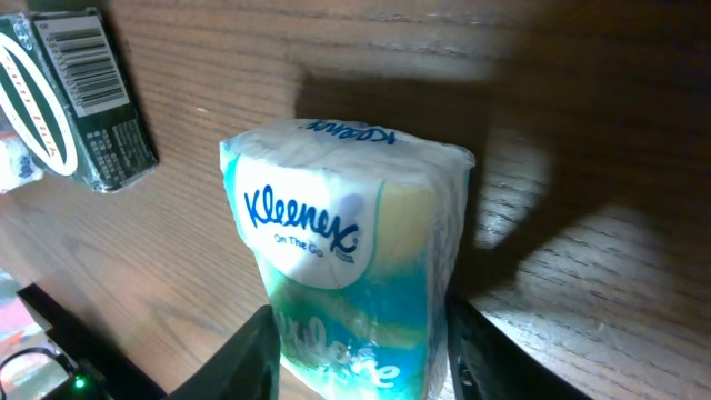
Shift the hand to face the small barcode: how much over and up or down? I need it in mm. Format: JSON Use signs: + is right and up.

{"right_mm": -91, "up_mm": 68}

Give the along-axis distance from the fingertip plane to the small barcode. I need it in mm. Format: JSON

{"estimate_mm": 57}

